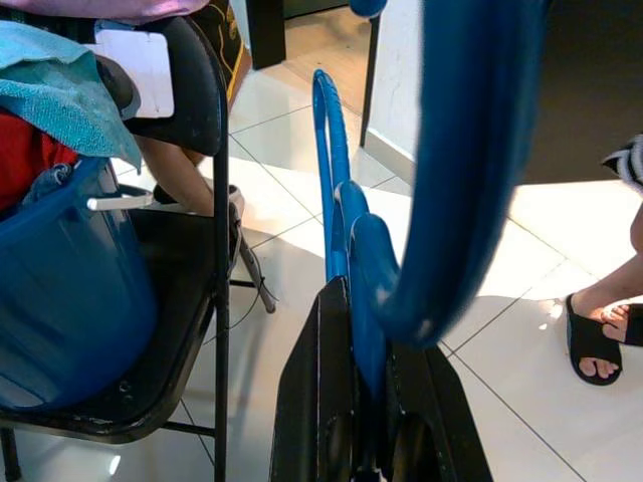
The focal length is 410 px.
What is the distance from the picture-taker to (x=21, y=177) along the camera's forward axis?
31.5cm

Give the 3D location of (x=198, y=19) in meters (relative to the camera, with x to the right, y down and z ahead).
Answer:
(-0.176, -0.304, 0.561)

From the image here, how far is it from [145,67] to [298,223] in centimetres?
75.0

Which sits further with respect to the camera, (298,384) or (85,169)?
(85,169)

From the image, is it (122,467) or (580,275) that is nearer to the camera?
(122,467)

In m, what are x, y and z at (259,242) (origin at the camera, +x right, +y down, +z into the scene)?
(-0.185, 0.018, 1.171)

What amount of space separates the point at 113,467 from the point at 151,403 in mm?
426

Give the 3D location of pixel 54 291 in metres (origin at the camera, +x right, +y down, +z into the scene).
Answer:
(-0.259, 0.053, 0.385)

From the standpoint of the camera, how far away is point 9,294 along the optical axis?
1.120 feet

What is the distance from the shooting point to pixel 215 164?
0.572 meters

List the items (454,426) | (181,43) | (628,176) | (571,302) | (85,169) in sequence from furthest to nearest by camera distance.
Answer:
(571,302) → (628,176) → (181,43) → (85,169) → (454,426)

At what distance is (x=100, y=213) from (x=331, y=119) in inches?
13.69

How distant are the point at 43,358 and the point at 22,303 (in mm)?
99

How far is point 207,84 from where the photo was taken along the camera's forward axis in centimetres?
52.6

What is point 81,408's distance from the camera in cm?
50.6

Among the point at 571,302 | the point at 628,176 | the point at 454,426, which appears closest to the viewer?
the point at 454,426

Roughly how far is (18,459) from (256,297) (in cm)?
58.1

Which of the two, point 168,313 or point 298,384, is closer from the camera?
point 298,384

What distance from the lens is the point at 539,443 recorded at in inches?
31.80

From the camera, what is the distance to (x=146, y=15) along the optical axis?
1.596 ft

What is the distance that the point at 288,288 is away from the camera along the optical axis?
1075 millimetres

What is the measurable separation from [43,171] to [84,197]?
4.0 centimetres

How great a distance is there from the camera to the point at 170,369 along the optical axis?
54.2 cm
